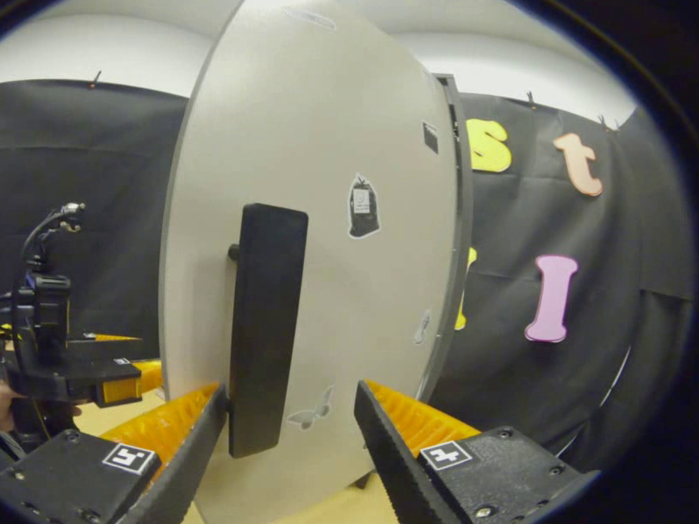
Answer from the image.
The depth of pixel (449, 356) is 712 mm.
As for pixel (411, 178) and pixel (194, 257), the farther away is pixel (411, 178).
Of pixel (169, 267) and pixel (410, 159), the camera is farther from pixel (410, 159).
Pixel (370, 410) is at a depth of 116 mm.
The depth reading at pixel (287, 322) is 130 mm.
